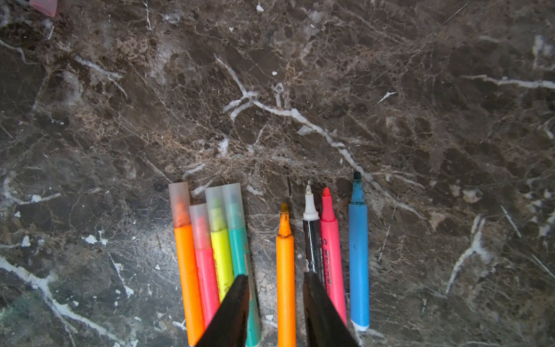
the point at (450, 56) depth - 174 millimetres
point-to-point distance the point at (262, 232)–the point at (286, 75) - 134 millimetres
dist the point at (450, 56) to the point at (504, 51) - 46 millimetres
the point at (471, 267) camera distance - 174 millimetres
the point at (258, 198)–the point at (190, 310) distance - 105 millimetres
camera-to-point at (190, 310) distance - 166 millimetres
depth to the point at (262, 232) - 178 millimetres
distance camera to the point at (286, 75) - 177 millimetres
